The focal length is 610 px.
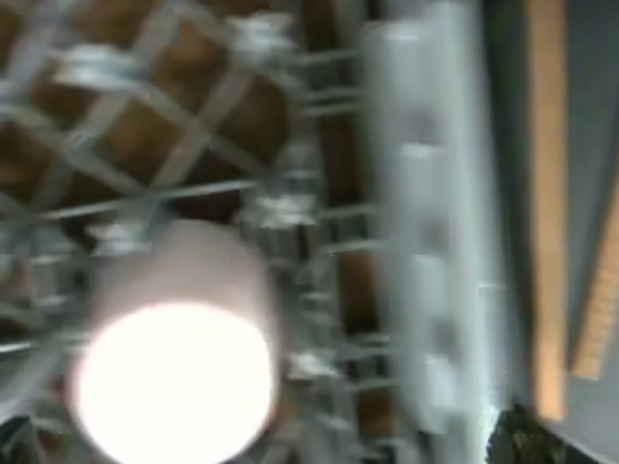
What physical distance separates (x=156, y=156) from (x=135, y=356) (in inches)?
4.46

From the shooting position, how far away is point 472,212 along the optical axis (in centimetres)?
18.7

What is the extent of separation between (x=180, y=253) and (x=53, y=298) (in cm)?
9.1

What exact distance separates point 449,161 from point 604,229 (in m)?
0.15

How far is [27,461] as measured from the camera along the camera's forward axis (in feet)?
0.29

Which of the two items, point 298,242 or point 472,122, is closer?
point 472,122

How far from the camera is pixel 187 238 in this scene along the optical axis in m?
0.23

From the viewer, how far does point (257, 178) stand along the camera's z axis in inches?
10.41

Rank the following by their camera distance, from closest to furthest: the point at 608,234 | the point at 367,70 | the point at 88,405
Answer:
the point at 88,405 → the point at 367,70 → the point at 608,234

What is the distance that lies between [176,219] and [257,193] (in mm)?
37

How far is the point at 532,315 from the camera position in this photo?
300mm

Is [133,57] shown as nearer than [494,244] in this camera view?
Yes

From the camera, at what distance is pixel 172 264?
0.20 meters

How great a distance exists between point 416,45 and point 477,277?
0.08 m

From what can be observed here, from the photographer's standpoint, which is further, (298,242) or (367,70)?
(298,242)

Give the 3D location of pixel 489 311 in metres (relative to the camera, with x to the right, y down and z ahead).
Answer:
(0.056, 0.025, 0.195)

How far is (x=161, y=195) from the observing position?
10.33 inches

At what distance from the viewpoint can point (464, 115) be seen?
18.2 centimetres

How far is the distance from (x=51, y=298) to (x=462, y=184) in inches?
7.19

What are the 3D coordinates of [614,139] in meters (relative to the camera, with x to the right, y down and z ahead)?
(0.141, -0.043, 0.291)

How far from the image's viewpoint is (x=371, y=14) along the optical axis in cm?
25.6

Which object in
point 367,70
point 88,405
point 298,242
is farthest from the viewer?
point 298,242

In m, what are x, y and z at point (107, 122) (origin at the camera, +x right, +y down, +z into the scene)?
(-0.087, -0.047, 0.257)
